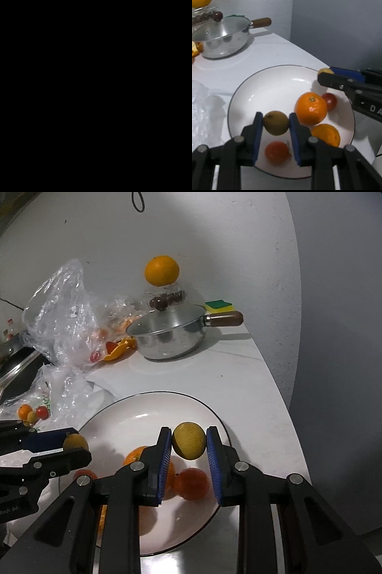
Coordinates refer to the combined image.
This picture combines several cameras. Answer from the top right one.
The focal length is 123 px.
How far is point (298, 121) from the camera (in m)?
0.103
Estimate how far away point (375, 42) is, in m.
0.331
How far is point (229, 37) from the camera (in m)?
0.247
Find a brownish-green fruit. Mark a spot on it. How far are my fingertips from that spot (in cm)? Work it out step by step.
Where the fingertips would meet: pixel (274, 117), depth ≈ 13.1 cm
Brownish-green fruit: pixel (275, 122), depth ≈ 10.8 cm
Ahead = object depth - fingertip depth = 10.8 - 13.1 = -2.3 cm
Right of the fingertips ≈ 0.2 cm
Down from the fingertips ≈ -0.1 cm
Total distance = √(ahead² + right² + down²) = √((-2.3)² + 0.2² + (-0.1)²) = 2.3 cm
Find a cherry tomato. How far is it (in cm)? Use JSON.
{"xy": [329, 101], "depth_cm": 16.5}
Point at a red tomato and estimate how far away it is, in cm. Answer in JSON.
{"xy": [277, 152], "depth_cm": 11.9}
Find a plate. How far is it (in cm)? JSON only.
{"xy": [275, 76], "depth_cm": 21.2}
